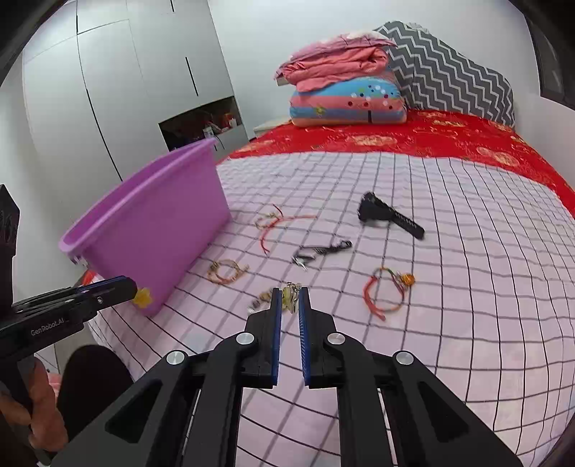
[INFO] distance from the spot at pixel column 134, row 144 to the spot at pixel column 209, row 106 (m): 1.21
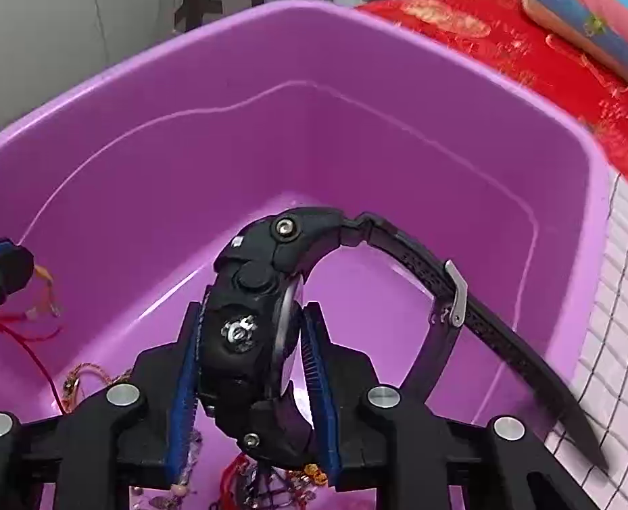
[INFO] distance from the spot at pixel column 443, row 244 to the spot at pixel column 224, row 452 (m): 0.22
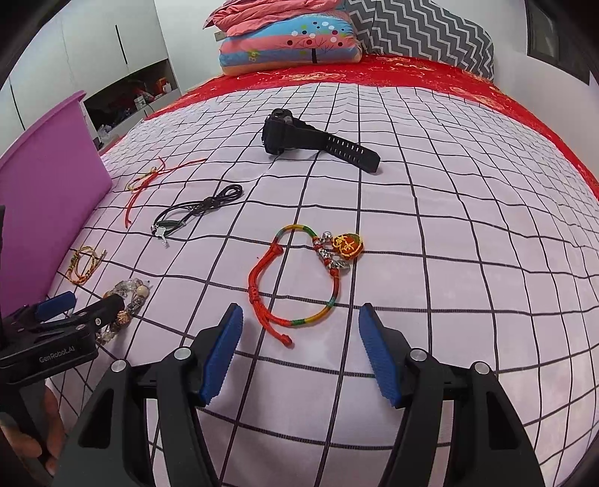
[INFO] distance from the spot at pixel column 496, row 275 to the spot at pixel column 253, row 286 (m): 0.17
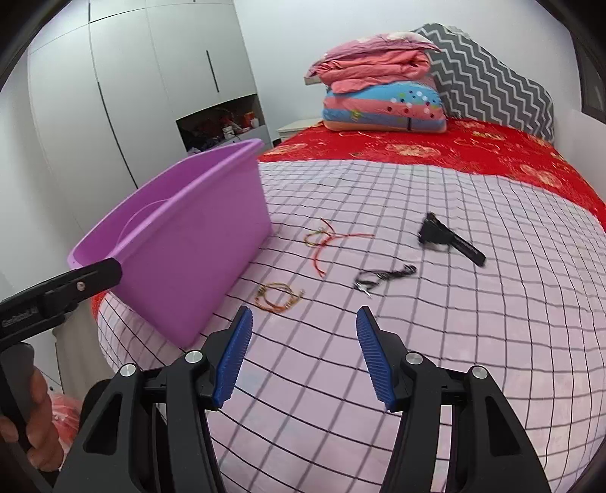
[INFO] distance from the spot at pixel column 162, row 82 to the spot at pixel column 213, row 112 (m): 0.88
